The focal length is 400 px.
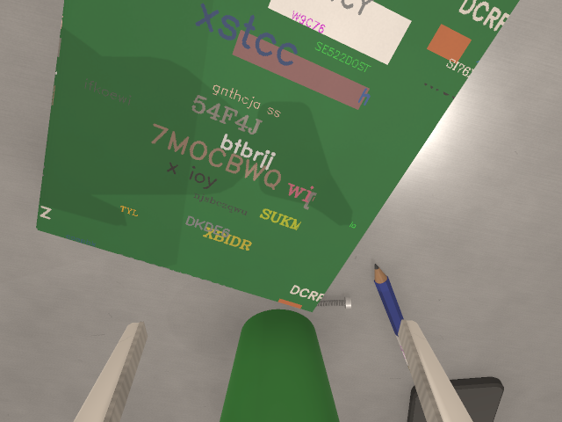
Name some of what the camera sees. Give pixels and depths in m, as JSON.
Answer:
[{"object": "cup", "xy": [278, 373], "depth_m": 0.214}, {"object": "book", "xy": [248, 127], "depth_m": 0.165}, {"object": "bolt", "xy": [337, 302], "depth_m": 0.253}, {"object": "pencil", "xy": [389, 301], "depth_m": 0.248}]

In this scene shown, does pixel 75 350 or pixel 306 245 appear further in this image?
pixel 75 350

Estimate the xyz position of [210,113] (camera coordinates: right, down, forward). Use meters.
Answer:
(-0.029, -0.040, 0.162)

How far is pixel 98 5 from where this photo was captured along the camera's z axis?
14.0 cm

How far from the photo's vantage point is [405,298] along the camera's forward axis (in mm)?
258

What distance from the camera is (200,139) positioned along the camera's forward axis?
0.167 meters

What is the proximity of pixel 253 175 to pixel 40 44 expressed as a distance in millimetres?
108

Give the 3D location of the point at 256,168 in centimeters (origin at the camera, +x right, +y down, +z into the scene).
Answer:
(-1.1, -1.9, 17.5)

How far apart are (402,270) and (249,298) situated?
98 mm

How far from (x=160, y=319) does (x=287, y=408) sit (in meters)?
0.112

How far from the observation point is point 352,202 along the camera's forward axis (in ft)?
0.608

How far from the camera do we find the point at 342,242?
198 mm

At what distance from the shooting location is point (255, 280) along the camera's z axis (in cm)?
21.0

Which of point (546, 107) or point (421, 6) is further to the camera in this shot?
point (546, 107)

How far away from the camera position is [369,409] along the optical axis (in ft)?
1.067

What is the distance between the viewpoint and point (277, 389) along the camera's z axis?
0.205 metres

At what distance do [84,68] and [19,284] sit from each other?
164 millimetres

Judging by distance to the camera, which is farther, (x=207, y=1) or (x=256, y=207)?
(x=256, y=207)
